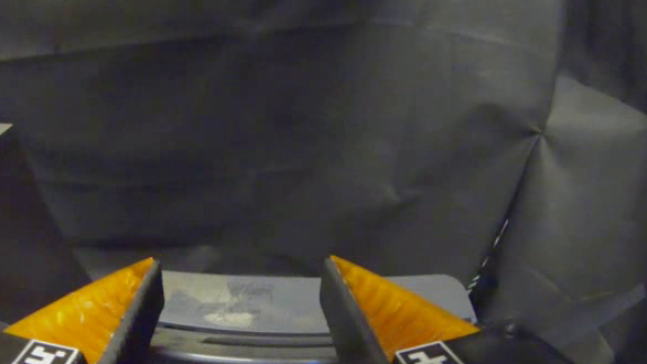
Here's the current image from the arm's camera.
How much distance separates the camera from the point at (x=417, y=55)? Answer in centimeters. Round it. 53
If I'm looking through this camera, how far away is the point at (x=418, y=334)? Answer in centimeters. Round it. 10
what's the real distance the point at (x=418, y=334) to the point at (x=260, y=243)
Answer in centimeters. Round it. 78
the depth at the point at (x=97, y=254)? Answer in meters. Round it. 0.82
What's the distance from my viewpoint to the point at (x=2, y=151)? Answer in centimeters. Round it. 19
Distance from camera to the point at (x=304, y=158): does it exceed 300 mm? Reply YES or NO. YES.
